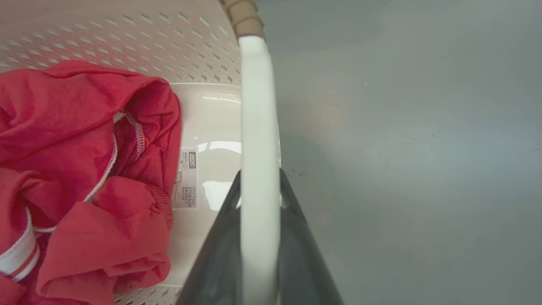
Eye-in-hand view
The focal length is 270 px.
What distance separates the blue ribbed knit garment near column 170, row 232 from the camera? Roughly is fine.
not in the image
